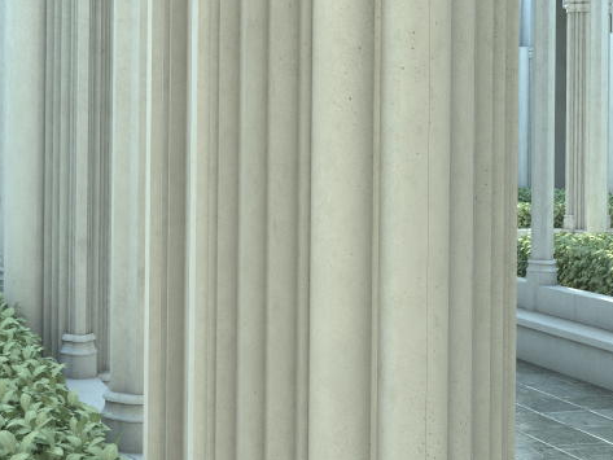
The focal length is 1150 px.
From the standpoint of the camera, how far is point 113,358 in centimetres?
445

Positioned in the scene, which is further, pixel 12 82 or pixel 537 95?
pixel 537 95

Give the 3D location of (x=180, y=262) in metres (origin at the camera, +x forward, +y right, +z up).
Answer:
(2.65, -0.29, -0.07)

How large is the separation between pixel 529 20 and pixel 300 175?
2495 centimetres

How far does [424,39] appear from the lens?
208cm

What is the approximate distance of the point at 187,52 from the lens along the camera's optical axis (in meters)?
2.61

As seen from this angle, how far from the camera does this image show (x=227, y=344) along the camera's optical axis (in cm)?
227

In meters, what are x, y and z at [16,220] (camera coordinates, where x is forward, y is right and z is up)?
(5.82, -1.49, 0.04)

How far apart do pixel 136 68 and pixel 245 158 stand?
224 cm

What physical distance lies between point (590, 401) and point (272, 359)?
21.8ft

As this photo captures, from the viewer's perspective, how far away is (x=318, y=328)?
2187 millimetres

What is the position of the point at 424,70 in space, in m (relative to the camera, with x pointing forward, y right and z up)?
(2.08, 0.21, 0.29)

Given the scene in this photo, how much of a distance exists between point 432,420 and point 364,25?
73 cm

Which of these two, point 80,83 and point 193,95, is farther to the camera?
point 80,83

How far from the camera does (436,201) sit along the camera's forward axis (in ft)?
6.93

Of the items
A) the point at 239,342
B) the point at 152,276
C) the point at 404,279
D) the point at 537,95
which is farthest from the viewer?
the point at 537,95

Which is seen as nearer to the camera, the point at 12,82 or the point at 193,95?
the point at 193,95

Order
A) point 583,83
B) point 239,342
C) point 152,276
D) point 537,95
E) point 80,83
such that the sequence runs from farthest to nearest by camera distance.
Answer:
point 583,83 → point 537,95 → point 80,83 → point 152,276 → point 239,342

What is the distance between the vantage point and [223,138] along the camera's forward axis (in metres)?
2.24

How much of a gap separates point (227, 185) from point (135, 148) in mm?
2183

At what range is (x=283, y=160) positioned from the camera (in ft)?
7.23

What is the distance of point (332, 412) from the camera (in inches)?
85.9

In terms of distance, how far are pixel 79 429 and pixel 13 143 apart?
2782 millimetres
